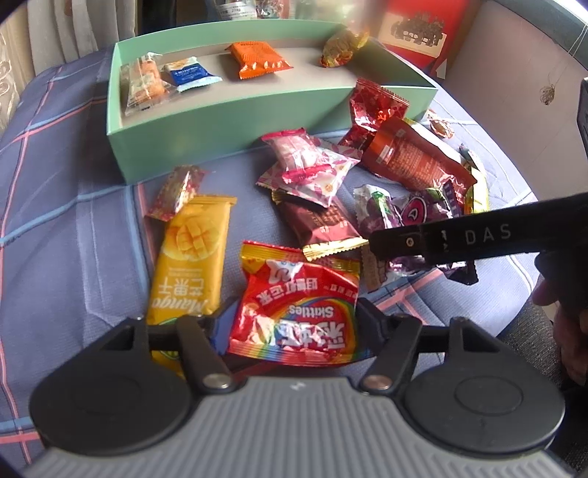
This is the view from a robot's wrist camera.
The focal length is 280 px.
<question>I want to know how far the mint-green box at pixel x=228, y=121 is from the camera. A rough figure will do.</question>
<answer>about 20 centimetres</answer>
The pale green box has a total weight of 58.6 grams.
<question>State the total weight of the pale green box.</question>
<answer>58.6 grams</answer>
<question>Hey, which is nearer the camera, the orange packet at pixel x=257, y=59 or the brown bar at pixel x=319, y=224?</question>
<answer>the brown bar</answer>
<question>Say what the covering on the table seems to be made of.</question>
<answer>It seems to be made of woven fabric.</answer>
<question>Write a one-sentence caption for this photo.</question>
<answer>A black gripper reaches toward colorful snack wrappers scattered on a striped blue cloth beside a pale green box.</answer>
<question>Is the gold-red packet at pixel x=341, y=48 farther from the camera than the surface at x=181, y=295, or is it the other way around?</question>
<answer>the gold-red packet at pixel x=341, y=48</answer>
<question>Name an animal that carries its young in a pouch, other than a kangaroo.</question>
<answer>A koala carries its young in a pouch.</answer>
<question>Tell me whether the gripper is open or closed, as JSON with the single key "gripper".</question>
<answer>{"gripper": "closed"}</answer>
